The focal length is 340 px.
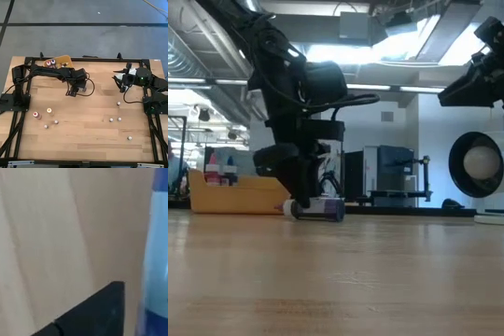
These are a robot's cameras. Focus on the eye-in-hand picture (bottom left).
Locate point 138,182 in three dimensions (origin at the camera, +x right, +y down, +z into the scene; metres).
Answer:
(0.021, -0.027, 0.130)

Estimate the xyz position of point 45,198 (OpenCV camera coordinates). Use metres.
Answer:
(-0.015, -0.022, 0.146)

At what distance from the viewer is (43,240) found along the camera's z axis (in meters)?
0.15

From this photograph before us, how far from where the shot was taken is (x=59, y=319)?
0.260 ft

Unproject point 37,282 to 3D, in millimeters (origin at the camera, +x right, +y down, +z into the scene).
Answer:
(-19, 13, 152)

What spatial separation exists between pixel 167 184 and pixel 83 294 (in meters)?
0.07

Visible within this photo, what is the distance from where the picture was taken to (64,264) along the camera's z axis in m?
0.15

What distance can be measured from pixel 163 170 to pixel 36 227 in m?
0.07

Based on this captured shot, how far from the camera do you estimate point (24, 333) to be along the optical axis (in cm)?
15.8

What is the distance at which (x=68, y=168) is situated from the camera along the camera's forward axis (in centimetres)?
14.1

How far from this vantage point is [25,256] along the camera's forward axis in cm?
15.3

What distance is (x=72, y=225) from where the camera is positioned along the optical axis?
143mm

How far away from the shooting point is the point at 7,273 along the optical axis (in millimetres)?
157

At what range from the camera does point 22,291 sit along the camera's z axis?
0.510 feet
